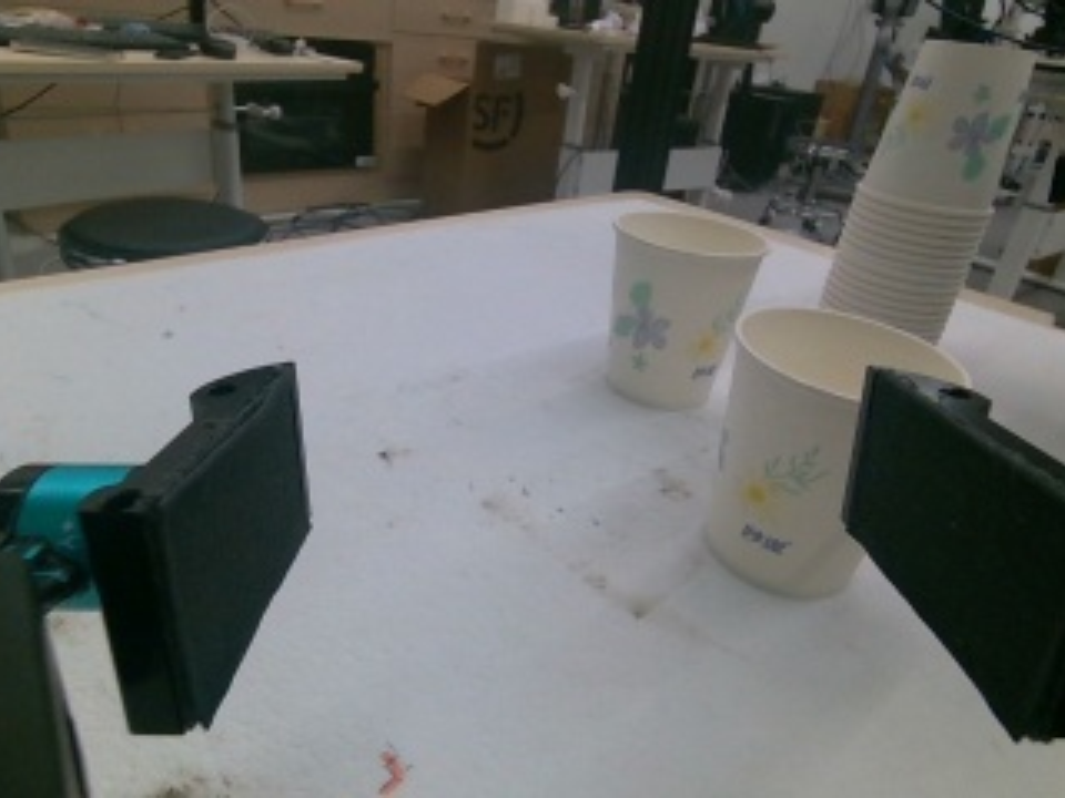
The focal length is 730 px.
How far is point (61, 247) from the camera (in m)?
1.106
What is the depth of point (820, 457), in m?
0.216
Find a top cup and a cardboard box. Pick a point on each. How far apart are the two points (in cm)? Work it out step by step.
Top cup: at (946, 141), depth ~ 37.3 cm
Cardboard box: at (494, 118), depth ~ 259.8 cm
Offset across the image ~ 92.5 cm
Depth offset = 259.8 - 37.3 = 222.5 cm
Straight-line distance = sqrt(offset across the image**2 + depth offset**2) = sqrt(92.5**2 + 222.5**2) = 241.0 cm
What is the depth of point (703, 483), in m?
0.300
